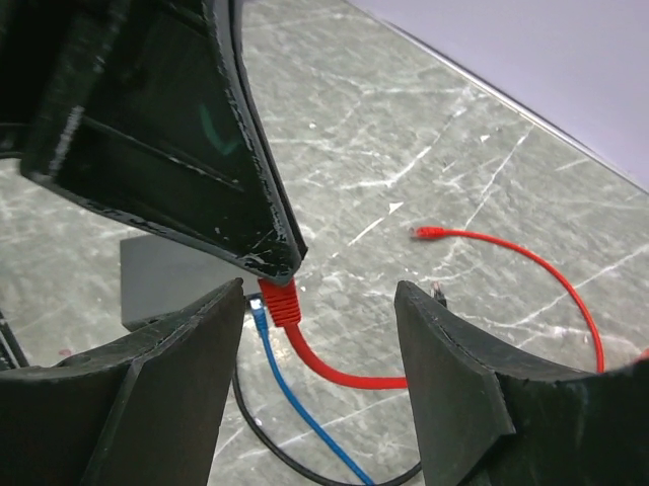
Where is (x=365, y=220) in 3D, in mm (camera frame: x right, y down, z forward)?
(42, -26, 498)

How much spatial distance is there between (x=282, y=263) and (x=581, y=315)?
1.431 feet

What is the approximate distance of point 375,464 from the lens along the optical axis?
0.359 m

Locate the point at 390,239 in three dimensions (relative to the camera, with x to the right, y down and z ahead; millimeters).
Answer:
(71, -2, 486)

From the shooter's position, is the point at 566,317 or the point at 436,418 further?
the point at 566,317

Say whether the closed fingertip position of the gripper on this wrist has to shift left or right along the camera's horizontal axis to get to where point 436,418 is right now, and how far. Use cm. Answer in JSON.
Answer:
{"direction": "right", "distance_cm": 2.9}

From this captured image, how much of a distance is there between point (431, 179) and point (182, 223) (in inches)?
17.92

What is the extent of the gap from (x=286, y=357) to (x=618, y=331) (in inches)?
14.46

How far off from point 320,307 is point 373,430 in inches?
5.23

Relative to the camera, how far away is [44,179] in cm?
11.0

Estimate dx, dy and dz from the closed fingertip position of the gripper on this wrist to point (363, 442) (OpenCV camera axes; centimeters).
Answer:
(3.4, 16.8, 21.8)

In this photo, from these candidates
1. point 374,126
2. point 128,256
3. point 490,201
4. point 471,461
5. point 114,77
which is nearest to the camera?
point 471,461

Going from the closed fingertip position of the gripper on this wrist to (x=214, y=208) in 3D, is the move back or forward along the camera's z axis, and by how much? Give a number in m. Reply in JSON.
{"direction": "back", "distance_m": 0.019}

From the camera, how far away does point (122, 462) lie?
0.069m

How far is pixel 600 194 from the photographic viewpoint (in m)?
0.544

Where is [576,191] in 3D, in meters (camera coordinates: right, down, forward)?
(0.336, -0.068, 0.545)

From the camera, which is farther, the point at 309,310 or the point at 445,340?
the point at 309,310

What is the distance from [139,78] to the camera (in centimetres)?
11.3

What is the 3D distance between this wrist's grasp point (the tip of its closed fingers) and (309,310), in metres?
0.289

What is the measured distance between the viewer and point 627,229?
51.6cm

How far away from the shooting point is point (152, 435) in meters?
0.076

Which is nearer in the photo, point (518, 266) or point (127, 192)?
point (127, 192)

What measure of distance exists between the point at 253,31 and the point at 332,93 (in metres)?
0.208

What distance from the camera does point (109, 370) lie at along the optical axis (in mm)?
67

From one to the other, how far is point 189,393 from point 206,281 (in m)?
0.335

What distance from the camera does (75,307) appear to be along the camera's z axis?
41.8cm

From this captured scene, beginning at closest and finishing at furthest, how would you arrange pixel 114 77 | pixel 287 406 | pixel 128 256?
pixel 114 77 < pixel 287 406 < pixel 128 256
